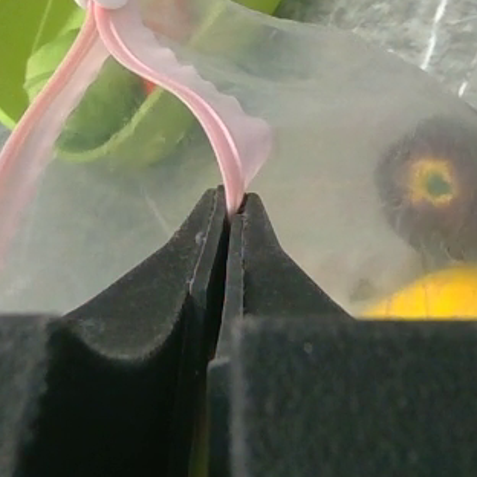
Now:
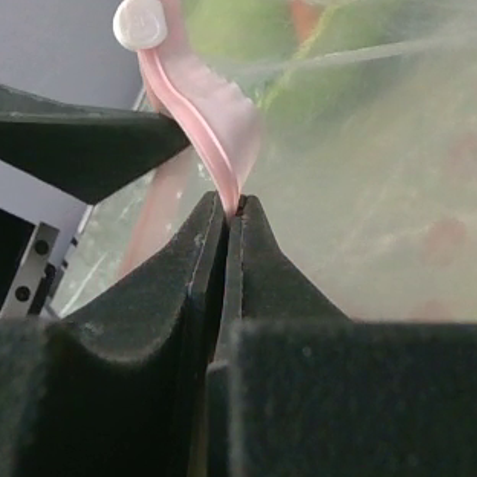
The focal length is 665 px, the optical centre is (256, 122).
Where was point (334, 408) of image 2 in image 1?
on the gripper
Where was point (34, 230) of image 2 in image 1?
moved
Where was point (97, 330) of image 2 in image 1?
on the gripper
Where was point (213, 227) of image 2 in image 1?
on the gripper
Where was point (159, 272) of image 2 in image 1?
on the gripper
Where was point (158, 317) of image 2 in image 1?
on the gripper
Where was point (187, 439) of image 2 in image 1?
on the gripper
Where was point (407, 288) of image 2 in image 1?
hidden
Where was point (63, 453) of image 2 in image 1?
on the gripper
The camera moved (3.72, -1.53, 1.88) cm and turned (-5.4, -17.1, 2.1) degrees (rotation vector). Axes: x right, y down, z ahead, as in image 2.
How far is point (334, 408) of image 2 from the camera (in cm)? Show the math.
Same point in image 1: it moves with the camera, so can't triangulate
Depth by eye ≈ 3.1 cm
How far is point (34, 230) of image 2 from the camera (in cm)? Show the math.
Same point in image 1: it moved, so can't triangulate
Depth by eye ≈ 26.8 cm
